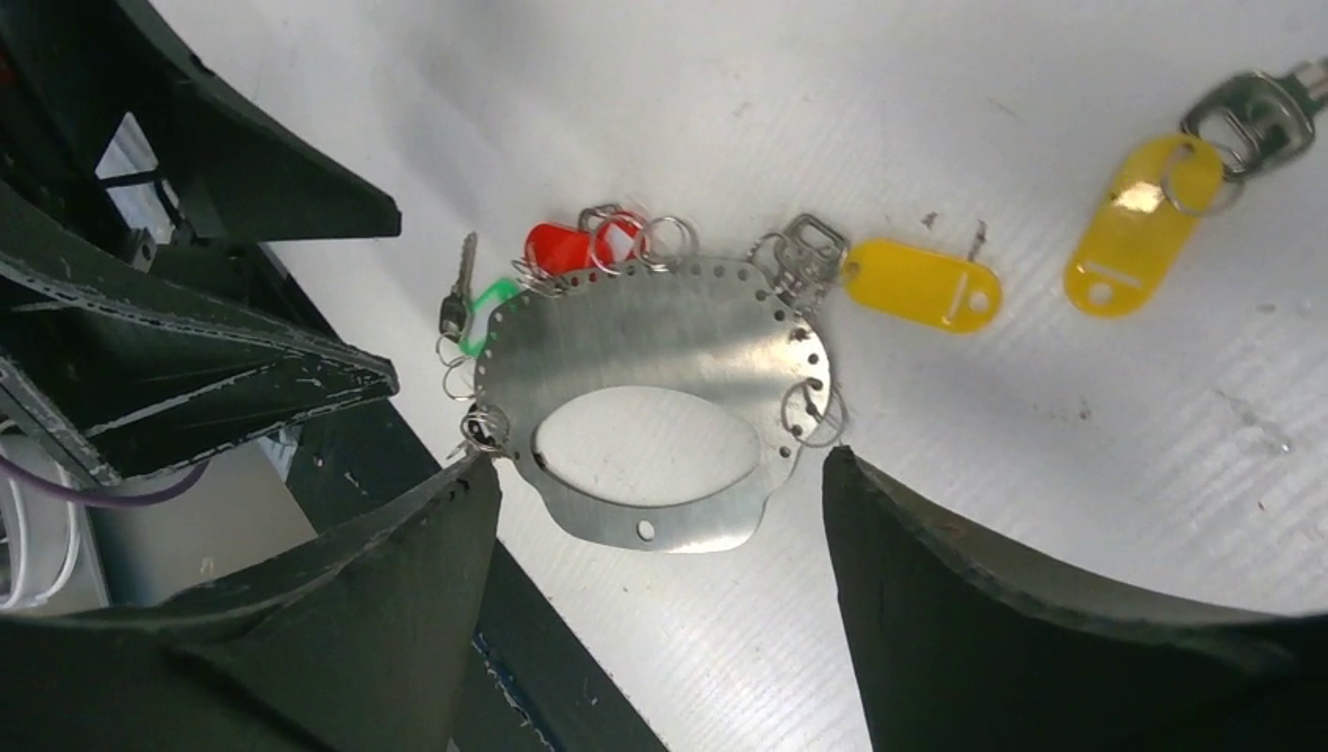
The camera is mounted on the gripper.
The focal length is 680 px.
How wide is the yellow tag at <1136, 235>, so I know how far to open the claw? Use centimeters. Number only. -> 2.2
